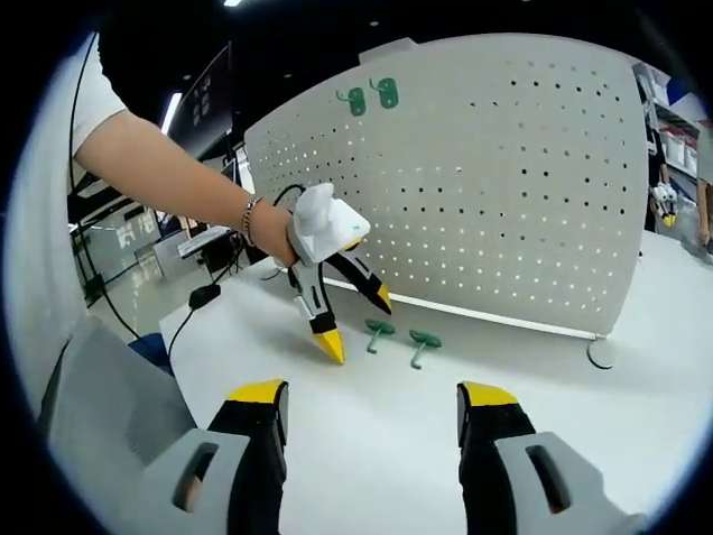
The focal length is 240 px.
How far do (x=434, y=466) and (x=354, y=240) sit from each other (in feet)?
0.773

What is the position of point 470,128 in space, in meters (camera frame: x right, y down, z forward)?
(0.124, -0.157, 0.209)

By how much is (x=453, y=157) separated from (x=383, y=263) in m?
0.196

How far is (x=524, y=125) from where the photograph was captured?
16.9 cm

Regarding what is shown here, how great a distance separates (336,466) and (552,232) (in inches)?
12.86

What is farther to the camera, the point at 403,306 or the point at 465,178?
the point at 403,306

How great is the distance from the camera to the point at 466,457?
5.9 cm

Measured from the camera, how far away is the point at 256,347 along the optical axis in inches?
13.17

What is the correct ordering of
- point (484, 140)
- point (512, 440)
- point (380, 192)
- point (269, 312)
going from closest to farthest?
1. point (512, 440)
2. point (484, 140)
3. point (380, 192)
4. point (269, 312)

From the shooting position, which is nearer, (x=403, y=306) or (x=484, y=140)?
(x=484, y=140)

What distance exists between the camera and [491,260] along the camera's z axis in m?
0.263

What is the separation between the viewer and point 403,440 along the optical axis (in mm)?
174

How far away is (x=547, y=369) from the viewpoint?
0.190 metres

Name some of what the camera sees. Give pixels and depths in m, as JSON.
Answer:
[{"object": "white pegboard", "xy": [501, 190], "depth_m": 0.220}]

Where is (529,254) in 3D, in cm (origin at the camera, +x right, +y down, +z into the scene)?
(20.4, -1.7, 22.6)

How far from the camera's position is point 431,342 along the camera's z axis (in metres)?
0.274

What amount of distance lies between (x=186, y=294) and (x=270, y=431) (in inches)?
133.24

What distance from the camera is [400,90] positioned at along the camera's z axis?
0.763 feet
